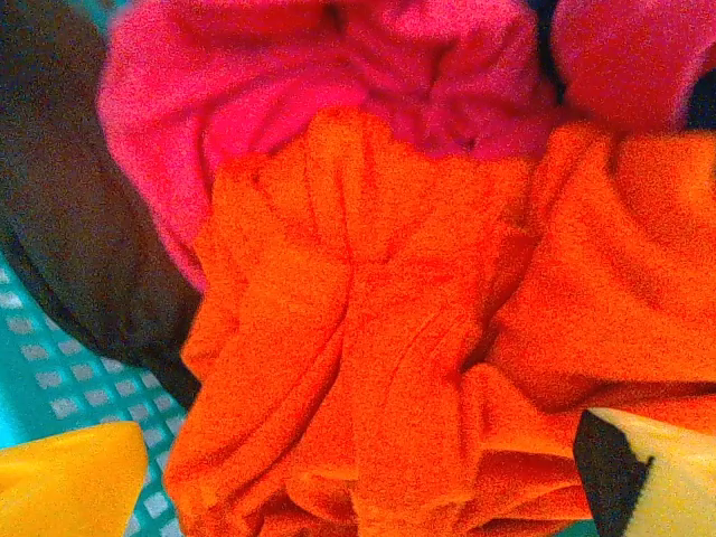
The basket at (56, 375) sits 144 millimetres from the camera.
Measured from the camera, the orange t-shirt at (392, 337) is 123 millimetres away.
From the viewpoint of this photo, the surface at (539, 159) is 178 millimetres away.
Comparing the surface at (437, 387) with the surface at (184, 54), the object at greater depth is the surface at (184, 54).
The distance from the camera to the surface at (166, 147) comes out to 166 millimetres.
